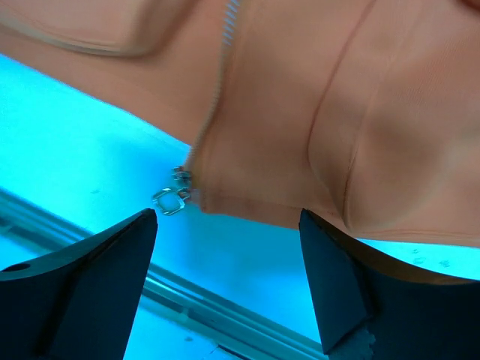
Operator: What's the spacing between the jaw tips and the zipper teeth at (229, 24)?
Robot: 4 in
